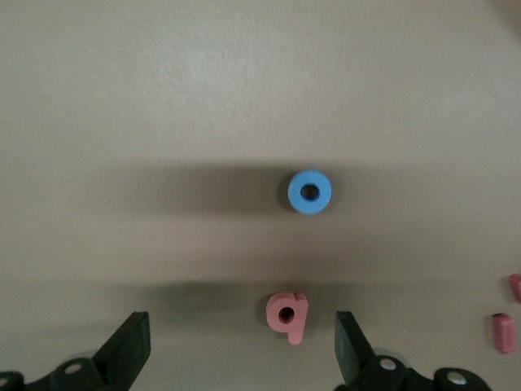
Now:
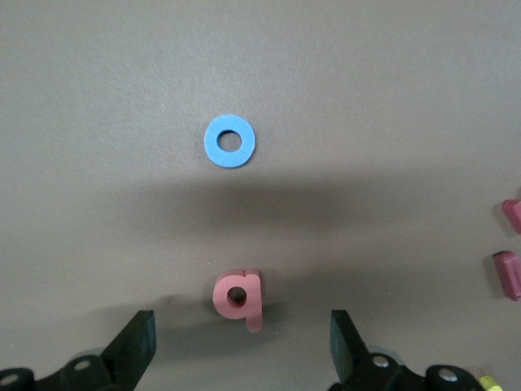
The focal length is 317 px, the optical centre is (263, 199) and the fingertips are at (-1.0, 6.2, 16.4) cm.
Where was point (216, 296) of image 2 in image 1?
[270, 312]
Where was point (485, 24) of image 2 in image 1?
out of view
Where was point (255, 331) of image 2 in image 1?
[294, 343]
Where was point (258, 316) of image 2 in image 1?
[299, 333]
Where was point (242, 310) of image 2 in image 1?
[288, 326]
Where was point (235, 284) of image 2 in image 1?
[288, 305]
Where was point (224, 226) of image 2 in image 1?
[287, 257]
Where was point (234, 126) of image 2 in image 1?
[317, 182]
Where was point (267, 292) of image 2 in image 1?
[309, 314]
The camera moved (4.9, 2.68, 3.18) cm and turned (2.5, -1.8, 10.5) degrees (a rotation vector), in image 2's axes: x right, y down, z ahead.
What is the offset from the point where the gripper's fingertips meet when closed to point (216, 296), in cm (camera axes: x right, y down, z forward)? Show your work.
Same point in image 1: (270, 312)
Lens distortion: small
Corrected for the turn = (270, 312) rotated by (-2.5, 1.8, -10.5) degrees = (302, 324)
Disparity in x = 302 - 216 = 86 px
Pixels from centre = 302 - 263 = 39 px
Depth = (focal length × move right - pixels from centre × move ahead) / disparity = (317 × 4.9 - 39 × 3.18) / 86 = (1553.3 - 124.02) / 86 = 1429.28 / 86 = 16.6 cm
Right of the camera = (x - centre x) × depth / focal length = (216 - 263) × 16.6 / 317 = -2.5 cm
Down from the camera = (y - centre y) × depth / focal length = (296 - 199) × 16.6 / 317 = 5.1 cm
Offset = (right, down, depth) - fingertips = (-2.5, 5.1, 16.6) - (-1.0, 6.2, 16.4) = (-1.5, -1.1, 0.2) cm
Would the fingertips close on that exact spot? maybe
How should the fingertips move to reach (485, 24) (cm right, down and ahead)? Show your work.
Same point in image 1: out of view, so can't triangulate
Estimated depth ≈ 15.6 cm
Right of the camera ≈ 11.1 cm
Down from the camera ≈ -8.7 cm
Offset = (right, down, depth) - fingertips = (11.1, -8.7, 15.6) - (-1.0, 6.2, 16.4) = (12.1, -14.9, -0.8) cm
Would the fingertips close on that exact spot? no
